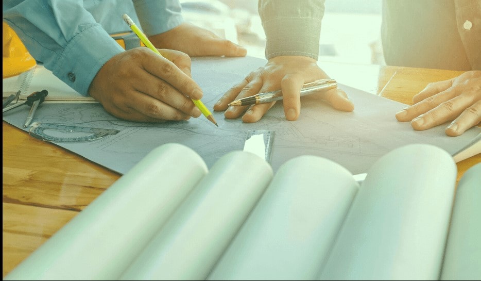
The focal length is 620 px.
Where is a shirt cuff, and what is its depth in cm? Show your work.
Position in the image: (85, 58)
Edge pixels: (64, 81), (107, 33)
Size in pixels = √((107 − 64)² + (81 − 33)²) = 64 px
Actual size ≈ 7.4 cm
Distance = focal length × actual size / size in pixels = 620 × 7.4 / 64 = 71.7 cm
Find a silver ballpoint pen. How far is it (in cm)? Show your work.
Position in the image: (279, 96)
Edge pixels: (228, 104), (336, 82)
Size in pixels = √((336 − 228)² + (104 − 82)²) = 110 px
Actual size ≈ 12.3 cm
Distance = focal length × actual size / size in pixels = 620 × 12.3 / 110 = 69.3 cm
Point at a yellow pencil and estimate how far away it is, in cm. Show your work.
Position in the image: (156, 51)
Edge pixels: (123, 14), (217, 126)
Size in pixels = √((217 − 123)² + (126 − 14)²) = 146 px
Actual size ≈ 16.9 cm
Distance = focal length × actual size / size in pixels = 620 × 16.9 / 146 = 71.8 cm
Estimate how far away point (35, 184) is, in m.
0.528
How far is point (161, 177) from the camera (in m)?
0.413
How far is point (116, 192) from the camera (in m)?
0.402
